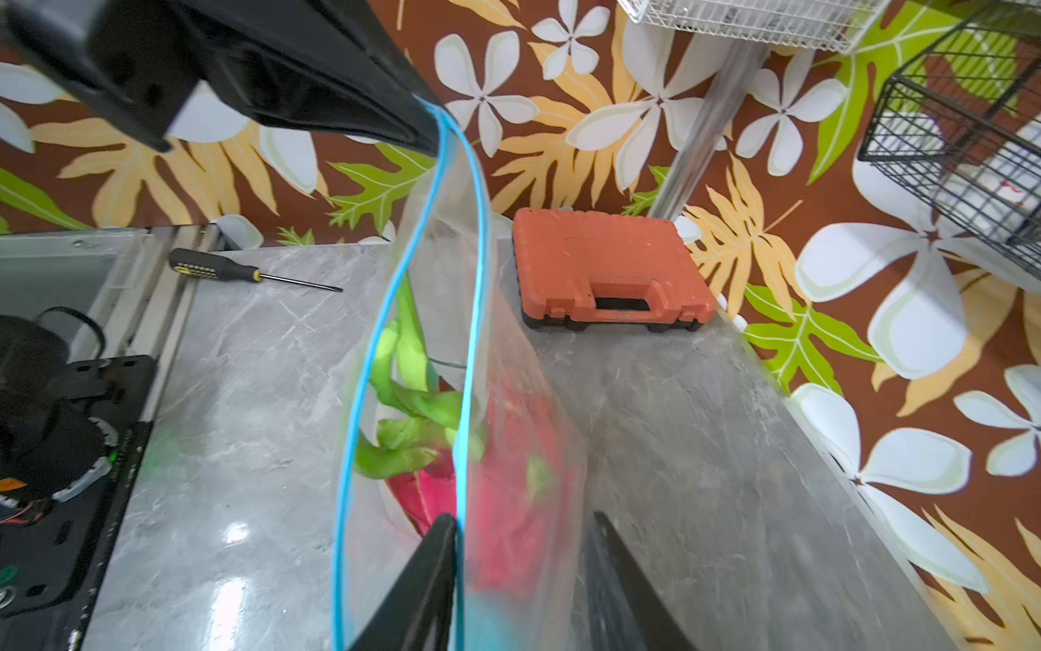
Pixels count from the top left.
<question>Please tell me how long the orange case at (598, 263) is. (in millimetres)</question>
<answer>266 millimetres</answer>
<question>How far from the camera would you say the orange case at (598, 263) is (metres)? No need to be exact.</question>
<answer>0.50 metres</answer>
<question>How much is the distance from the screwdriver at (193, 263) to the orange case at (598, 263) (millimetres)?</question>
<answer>503 millimetres</answer>
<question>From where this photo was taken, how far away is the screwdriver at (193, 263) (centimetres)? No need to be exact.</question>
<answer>43 centimetres</answer>
